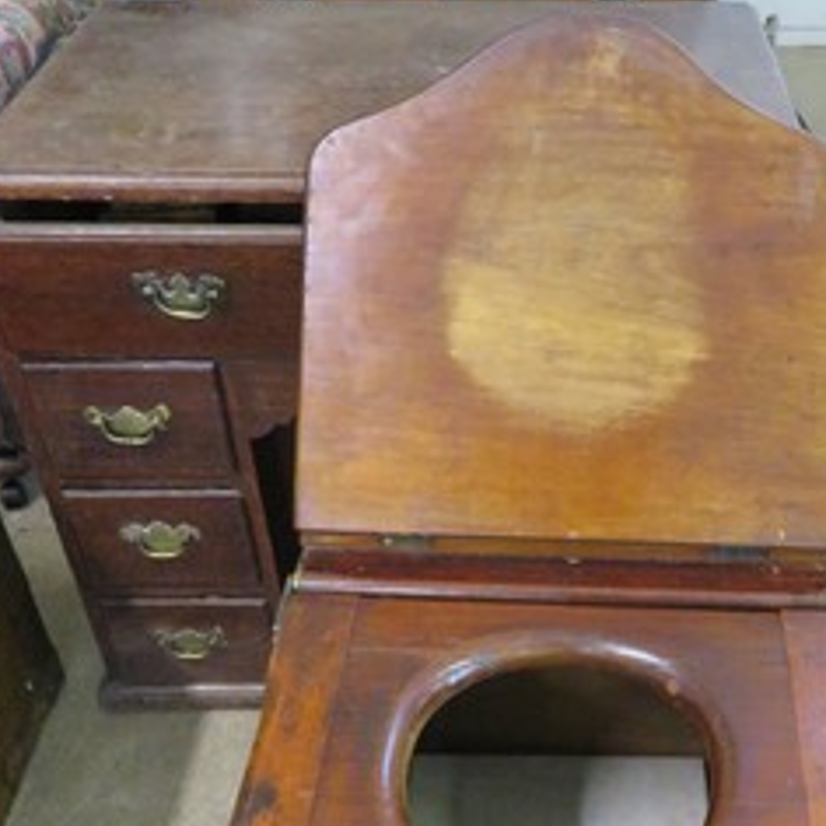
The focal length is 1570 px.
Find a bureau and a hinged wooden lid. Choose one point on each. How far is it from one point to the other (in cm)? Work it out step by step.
Bureau: at (204, 288), depth ≈ 144.8 cm
Hinged wooden lid: at (579, 316), depth ≈ 135.0 cm
Difference in the image plane ≈ 35.0 cm
Depth difference = 144.8 − 135.0 = 9.8 cm
Straight-line distance = √(difference in the image plane² + depth difference²) = √(35.0² + 9.8²) = 36.3 cm
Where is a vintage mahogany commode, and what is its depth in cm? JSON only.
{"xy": [572, 607], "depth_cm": 133.8}
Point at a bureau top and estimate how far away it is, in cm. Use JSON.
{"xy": [271, 85], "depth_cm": 156.6}
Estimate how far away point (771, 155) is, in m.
1.349
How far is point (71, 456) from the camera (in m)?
1.561
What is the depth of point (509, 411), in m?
1.351
